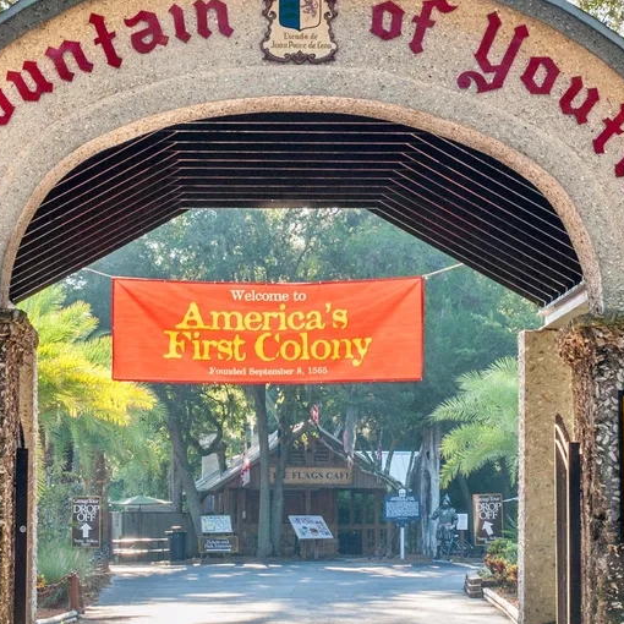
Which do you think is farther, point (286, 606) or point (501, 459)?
point (501, 459)

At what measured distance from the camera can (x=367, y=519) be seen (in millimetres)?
48983

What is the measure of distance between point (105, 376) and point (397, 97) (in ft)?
55.7

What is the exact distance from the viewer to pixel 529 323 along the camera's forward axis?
51032 millimetres

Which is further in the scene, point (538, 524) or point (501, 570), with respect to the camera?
point (501, 570)

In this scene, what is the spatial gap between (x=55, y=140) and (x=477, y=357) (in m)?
38.7

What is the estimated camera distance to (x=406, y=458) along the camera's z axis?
57.4 meters

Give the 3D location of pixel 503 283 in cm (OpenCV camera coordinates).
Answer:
(220, -33, 1643)

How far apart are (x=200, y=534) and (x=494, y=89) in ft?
117

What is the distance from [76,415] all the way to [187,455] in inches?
886

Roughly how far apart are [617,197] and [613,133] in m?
0.54

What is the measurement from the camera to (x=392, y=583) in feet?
105

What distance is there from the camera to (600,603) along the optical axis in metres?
11.7

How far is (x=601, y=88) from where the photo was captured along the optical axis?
12.1 meters

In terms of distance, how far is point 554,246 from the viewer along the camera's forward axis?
14.0 m

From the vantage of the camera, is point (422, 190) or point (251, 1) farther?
point (422, 190)

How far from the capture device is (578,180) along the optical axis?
1202 cm

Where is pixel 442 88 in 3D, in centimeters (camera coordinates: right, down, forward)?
(110, -188, 1200)

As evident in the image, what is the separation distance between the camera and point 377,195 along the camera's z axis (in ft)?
50.4

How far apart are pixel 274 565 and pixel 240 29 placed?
1228 inches

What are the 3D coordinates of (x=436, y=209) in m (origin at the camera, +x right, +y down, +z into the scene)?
(1.29, -1.06, 14.81)

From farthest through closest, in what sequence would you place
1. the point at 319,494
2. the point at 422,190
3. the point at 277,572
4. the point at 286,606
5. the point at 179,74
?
the point at 319,494
the point at 277,572
the point at 286,606
the point at 422,190
the point at 179,74

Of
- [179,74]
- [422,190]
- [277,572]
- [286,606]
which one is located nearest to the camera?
[179,74]
